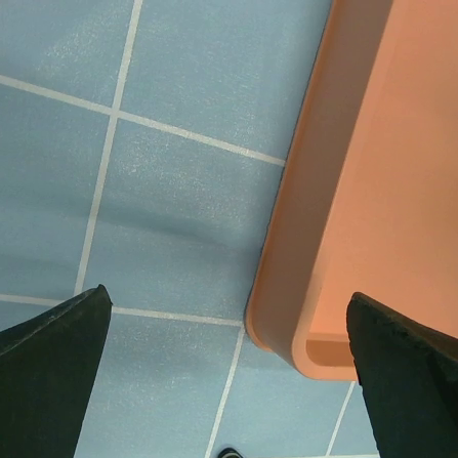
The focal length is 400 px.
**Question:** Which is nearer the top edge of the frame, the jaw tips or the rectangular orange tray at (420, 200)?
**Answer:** the rectangular orange tray at (420, 200)

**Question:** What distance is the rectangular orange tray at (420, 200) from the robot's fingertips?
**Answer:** 12.0 centimetres

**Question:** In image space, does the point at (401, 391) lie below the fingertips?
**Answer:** yes

